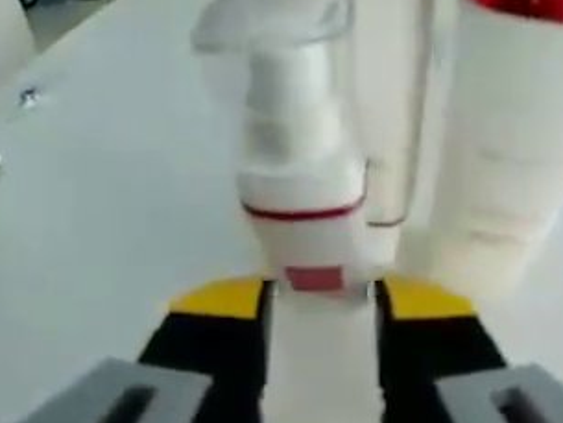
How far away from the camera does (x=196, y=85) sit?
0.880ft

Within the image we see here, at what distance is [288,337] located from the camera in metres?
0.148

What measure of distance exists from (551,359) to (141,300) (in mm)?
171

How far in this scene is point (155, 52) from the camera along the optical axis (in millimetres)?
315

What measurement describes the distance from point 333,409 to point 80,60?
0.378 metres

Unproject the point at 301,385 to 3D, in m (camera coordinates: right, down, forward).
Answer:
(0.006, 0.066, 0.136)

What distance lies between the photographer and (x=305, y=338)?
0.147m

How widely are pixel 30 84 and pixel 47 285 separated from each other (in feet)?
0.860

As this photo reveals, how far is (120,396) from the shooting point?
62mm

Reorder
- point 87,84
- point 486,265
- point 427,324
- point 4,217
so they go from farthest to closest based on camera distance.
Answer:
point 87,84 > point 4,217 > point 486,265 > point 427,324

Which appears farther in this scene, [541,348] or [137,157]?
[137,157]

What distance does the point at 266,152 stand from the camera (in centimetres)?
7.2

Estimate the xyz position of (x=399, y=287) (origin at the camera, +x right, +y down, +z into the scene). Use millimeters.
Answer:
(33, 23, 109)

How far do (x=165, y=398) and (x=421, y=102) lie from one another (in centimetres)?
9.0

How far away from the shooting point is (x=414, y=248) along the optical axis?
0.160m

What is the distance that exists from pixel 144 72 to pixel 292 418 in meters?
0.277

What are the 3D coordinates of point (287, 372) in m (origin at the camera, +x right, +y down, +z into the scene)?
(0.001, 0.062, 0.140)

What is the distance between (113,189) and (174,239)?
59 mm

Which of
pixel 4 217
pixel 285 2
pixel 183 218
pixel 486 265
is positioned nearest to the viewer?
pixel 285 2

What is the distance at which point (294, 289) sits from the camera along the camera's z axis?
10.8 centimetres

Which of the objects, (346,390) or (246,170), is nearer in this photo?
(246,170)

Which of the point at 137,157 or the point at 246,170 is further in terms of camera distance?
the point at 137,157

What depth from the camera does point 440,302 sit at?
10.0 cm
